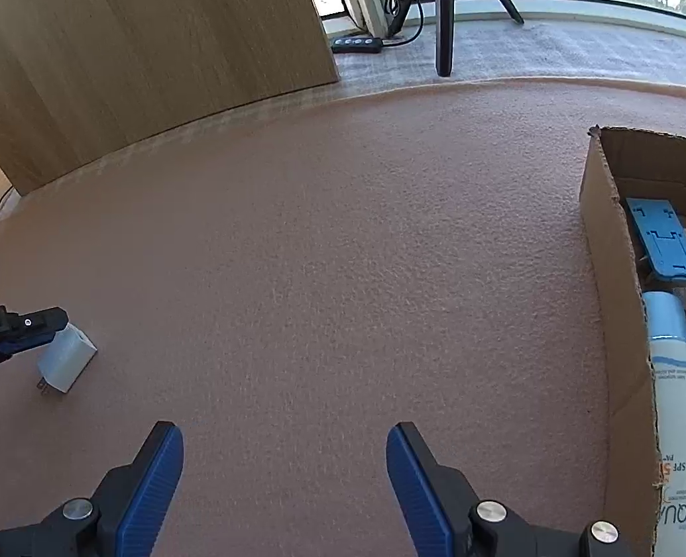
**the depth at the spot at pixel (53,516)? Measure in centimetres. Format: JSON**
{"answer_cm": 5.6}

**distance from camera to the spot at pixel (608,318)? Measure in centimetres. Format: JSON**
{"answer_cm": 19.1}

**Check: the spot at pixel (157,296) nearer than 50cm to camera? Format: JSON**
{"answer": true}

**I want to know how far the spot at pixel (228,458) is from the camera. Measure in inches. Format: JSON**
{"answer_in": 8.3}

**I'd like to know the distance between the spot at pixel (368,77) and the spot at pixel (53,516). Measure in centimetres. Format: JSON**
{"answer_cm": 45.0}

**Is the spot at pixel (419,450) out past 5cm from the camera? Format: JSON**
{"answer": true}

